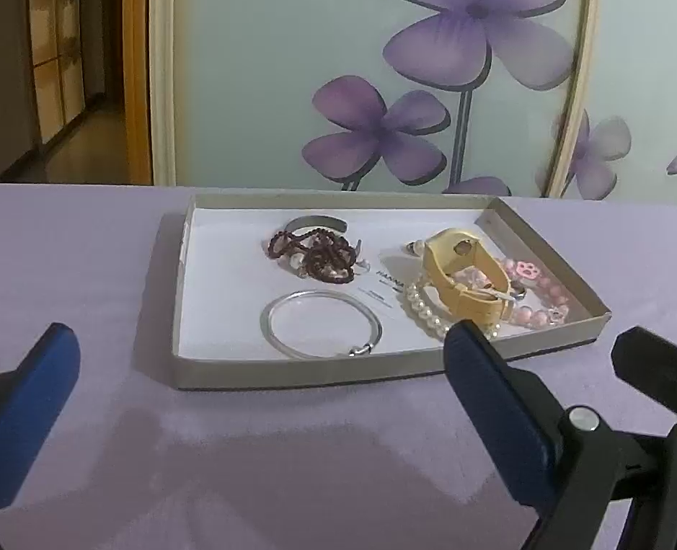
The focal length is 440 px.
Give the depth of point (10, 48) relative to the camera. 155.6 centimetres
Say the depth of point (8, 414). 6.6 centimetres
Let me check the distance from point (310, 371) to point (356, 105). 61.5 centimetres
Give me the depth of point (174, 483). 18.1 centimetres
